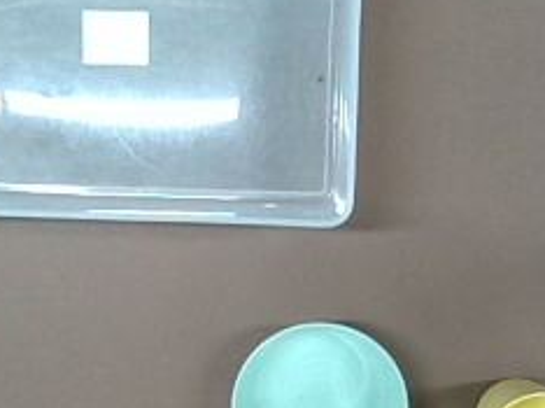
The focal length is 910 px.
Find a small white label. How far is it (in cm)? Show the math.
Position in the image: (112, 36)
Endpoints: (82, 38), (147, 38)
Apparent size = 147 − 82 = 65 px
True size ≈ 4.5 cm
Depth = focal length × true size ÷ apparent size = 910 × 4.5 ÷ 65 = 63.0 cm
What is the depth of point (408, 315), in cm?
64.6
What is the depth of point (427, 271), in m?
0.640
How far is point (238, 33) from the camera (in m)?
0.614
